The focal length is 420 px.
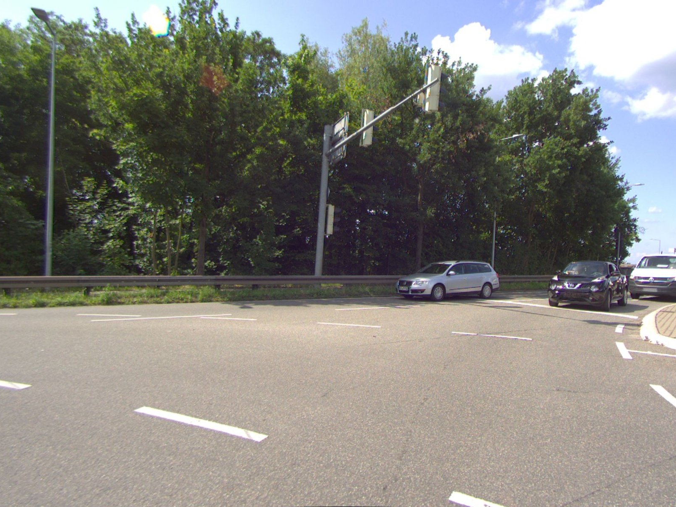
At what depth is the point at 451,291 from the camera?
15.7 meters

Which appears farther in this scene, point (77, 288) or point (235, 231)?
point (235, 231)

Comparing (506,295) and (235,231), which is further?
(235,231)

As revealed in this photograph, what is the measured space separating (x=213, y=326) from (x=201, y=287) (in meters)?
6.20

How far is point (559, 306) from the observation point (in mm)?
12824

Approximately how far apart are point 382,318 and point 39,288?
1233cm

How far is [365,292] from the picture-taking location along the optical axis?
54.6 feet

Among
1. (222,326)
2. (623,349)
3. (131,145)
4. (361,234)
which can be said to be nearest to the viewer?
(623,349)

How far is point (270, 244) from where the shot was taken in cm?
2249

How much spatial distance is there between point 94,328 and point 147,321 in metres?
1.17

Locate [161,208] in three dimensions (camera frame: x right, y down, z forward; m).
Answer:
(-7.17, -1.77, 17.11)

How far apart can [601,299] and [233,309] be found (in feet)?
36.6

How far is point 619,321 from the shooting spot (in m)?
9.99

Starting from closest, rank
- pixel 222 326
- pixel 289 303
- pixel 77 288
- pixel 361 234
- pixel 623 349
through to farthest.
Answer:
pixel 623 349, pixel 222 326, pixel 289 303, pixel 77 288, pixel 361 234

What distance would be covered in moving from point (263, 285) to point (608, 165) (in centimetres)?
3395

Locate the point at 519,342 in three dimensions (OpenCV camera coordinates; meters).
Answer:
(3.18, 1.50, 7.20)

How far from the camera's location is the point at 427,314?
10.2 meters

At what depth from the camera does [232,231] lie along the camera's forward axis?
68.3 ft

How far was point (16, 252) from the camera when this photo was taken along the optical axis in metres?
15.3

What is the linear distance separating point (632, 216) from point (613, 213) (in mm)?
3932

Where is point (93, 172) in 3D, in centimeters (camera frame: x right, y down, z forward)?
(-1404, -447, 2424)

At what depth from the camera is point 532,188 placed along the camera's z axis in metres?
25.5
